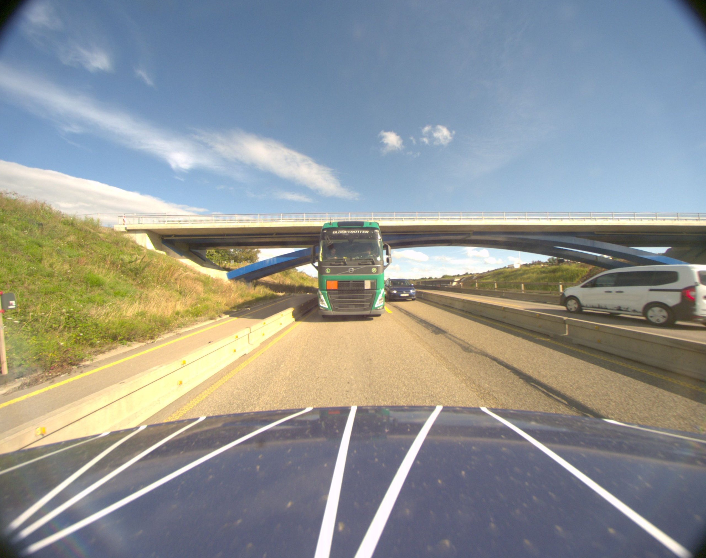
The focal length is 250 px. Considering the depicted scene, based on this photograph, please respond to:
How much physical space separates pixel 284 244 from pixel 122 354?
2998 centimetres

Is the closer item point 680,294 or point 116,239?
point 680,294

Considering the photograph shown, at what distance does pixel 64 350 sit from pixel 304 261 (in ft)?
97.9

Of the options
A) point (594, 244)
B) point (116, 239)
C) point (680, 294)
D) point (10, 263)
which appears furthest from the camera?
point (594, 244)

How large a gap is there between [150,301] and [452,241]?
1307 inches

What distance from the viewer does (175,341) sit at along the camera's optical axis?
24.1 feet

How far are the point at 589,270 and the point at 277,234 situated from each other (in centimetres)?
5921

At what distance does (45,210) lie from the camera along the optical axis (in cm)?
1382

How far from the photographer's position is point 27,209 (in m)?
12.4

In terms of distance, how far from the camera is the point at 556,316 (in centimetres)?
965

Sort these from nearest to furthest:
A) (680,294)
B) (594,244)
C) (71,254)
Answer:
(680,294) → (71,254) → (594,244)

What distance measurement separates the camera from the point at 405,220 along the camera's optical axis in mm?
27777

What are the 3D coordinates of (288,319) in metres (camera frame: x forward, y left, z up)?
(8.82, 2.27, -1.41)

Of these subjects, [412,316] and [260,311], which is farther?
[260,311]

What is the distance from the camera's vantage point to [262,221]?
90.3ft

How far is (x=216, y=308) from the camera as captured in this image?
12.4 metres

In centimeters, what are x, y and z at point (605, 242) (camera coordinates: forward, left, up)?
(3512, -3547, 515)

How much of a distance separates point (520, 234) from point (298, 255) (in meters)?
26.8

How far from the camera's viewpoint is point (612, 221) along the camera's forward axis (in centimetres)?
2806

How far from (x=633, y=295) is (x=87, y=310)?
1829 centimetres

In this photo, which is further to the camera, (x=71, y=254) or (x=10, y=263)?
(x=71, y=254)

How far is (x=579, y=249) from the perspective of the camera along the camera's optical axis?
106ft

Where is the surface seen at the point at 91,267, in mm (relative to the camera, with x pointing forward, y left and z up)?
(11881, 12241, 552)
